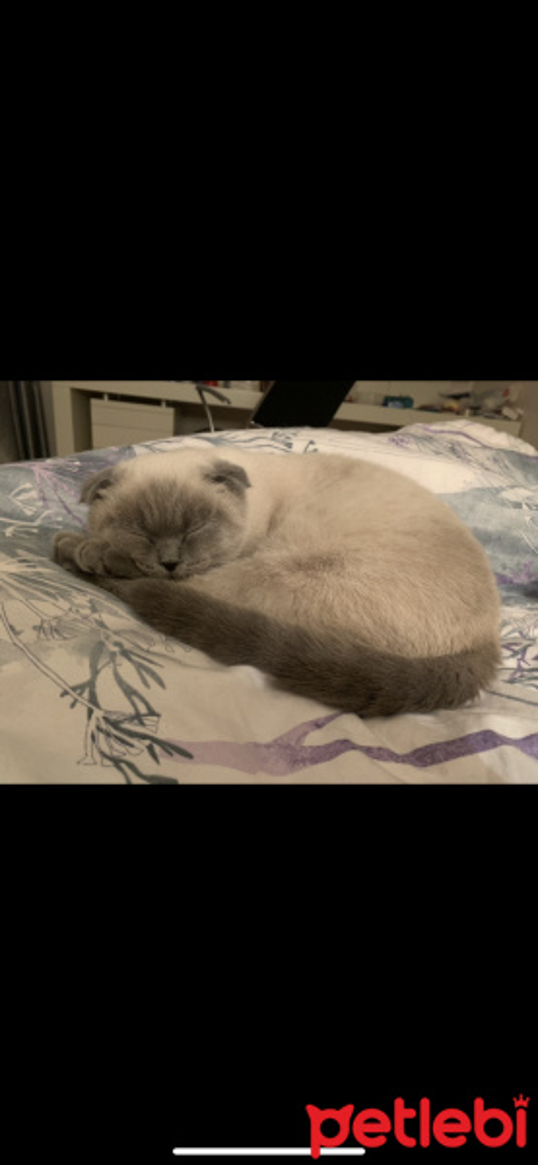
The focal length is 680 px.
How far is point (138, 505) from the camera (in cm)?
61.2
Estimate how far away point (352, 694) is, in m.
0.470
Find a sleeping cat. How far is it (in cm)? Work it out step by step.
Location: (300, 573)
Edge pixels: (82, 499), (498, 635)
Apparent size = √((498 − 82)² + (635 − 499)²) = 438 px
True size ≈ 37.7 cm
Depth = focal length × true size ÷ apparent size = 680 × 37.7 ÷ 438 = 58.5 cm
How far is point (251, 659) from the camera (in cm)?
48.8
